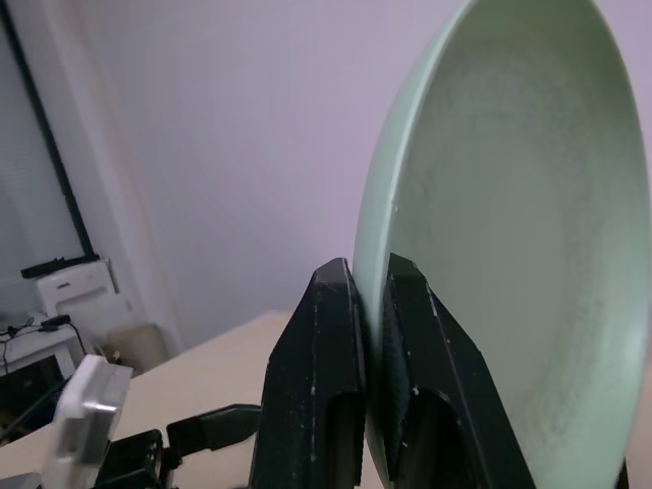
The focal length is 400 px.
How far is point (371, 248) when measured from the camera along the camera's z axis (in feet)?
0.245

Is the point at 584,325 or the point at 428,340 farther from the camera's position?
the point at 584,325

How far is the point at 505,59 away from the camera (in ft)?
0.416

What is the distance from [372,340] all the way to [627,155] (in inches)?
6.64

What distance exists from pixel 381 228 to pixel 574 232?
0.147 m

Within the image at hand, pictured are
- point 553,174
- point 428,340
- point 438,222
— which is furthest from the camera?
point 553,174

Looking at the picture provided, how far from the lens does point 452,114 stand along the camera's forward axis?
119 mm

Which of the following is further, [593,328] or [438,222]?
[593,328]

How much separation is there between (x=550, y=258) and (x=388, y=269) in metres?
0.128

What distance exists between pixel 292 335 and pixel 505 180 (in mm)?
112

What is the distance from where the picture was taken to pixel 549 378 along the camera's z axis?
170 millimetres

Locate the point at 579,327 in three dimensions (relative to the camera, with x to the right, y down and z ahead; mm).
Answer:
(115, 37, 178)

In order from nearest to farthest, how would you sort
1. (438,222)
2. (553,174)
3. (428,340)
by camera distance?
(428,340), (438,222), (553,174)

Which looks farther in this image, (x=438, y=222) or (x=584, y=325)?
(x=584, y=325)

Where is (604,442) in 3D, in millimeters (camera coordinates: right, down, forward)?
(114, 79, 160)

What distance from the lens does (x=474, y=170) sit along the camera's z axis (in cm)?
13.0

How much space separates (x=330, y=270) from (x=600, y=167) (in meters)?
0.160

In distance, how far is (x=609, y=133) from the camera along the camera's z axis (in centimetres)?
16.9

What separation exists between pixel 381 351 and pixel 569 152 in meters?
0.145

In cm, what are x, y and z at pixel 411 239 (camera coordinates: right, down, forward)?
(2.4, -0.1, 10.8)

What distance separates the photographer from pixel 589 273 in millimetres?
183

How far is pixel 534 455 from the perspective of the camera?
15.1cm

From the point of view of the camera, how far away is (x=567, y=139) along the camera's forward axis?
0.535ft
